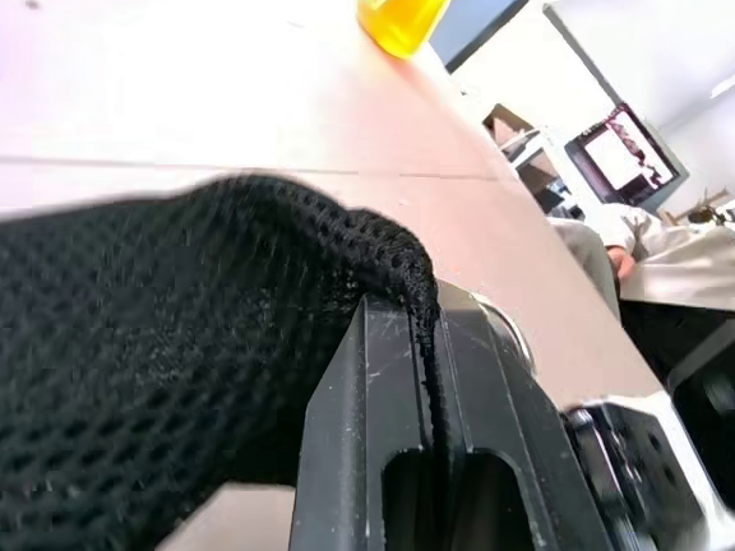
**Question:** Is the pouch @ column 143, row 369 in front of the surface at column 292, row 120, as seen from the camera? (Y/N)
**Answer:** Y.

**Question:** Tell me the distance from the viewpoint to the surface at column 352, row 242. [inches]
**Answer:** 3.2 inches.

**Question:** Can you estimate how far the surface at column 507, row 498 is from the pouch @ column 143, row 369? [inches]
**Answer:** 2.3 inches.

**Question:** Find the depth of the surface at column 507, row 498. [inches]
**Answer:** 2.1 inches.

